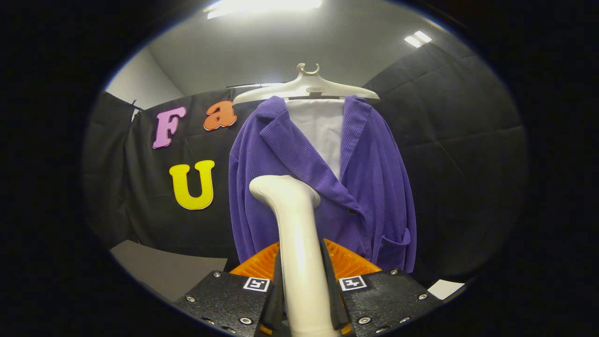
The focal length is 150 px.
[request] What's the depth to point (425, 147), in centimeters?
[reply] Approx. 53.9 centimeters.
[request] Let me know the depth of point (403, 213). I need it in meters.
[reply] Approx. 0.274 meters.
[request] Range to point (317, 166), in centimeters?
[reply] Approx. 25.1 centimeters.
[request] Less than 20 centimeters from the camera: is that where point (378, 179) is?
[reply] No.
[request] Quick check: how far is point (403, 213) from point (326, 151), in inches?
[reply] Approx. 9.0 inches.
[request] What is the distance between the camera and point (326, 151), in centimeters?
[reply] Approx. 28.3 centimeters.
